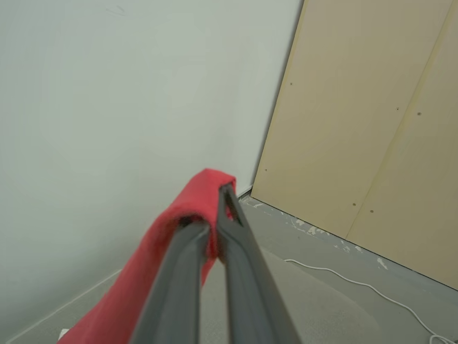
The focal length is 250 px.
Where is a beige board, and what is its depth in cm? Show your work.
Location: (374, 12)
Opposite edges: (289, 57), (407, 105)
Span in pixels = sqrt((407 - 289)^2 + (105 - 57)^2) = 127 px
Real span: about 50.6 cm
Distance = focal length * real span / span in pixels = 250 * 50.6 / 127 = 99.6 cm
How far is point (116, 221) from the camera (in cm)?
69.5
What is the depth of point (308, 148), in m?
1.210
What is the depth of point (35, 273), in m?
0.544
